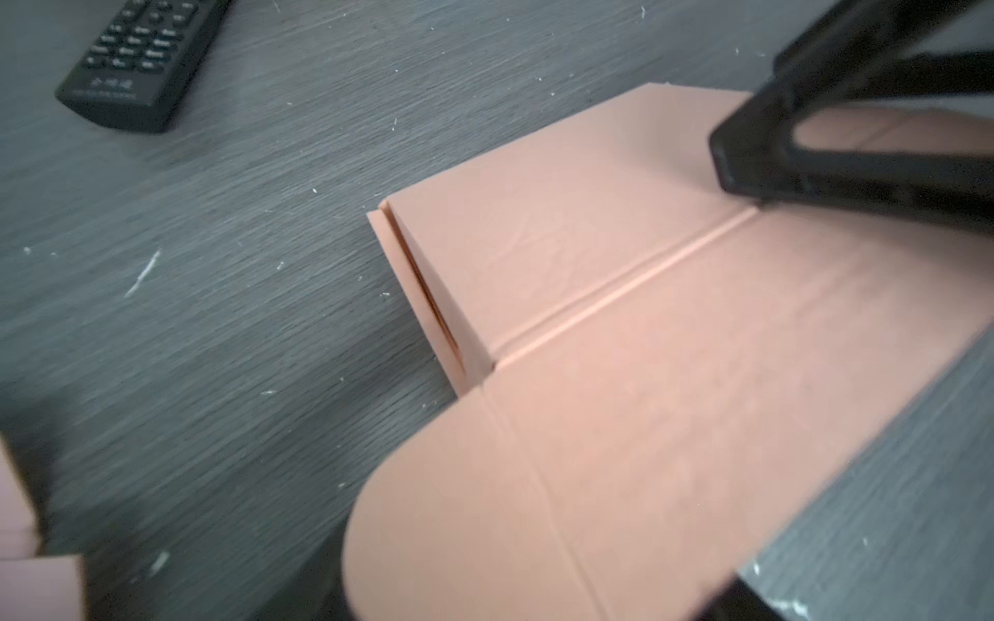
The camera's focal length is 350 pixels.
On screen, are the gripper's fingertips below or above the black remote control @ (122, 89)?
below

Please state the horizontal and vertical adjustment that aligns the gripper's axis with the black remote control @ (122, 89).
left by 19.0 cm, then up by 9.6 cm

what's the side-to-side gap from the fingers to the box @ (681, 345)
right by 3.3 cm

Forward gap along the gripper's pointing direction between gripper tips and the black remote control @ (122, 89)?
roughly 13.7 cm

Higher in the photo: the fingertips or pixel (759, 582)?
the fingertips

